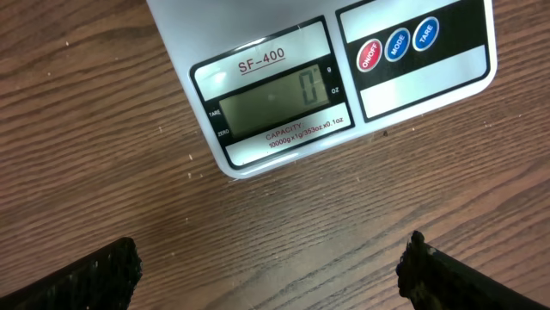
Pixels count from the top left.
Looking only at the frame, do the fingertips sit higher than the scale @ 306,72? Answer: no
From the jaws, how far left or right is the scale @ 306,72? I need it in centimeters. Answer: right 1.5 centimeters
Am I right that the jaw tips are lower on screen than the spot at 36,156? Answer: yes
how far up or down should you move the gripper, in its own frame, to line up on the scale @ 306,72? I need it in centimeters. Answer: up 4.9 centimeters
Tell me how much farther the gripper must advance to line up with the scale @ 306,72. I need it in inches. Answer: 2.7 inches
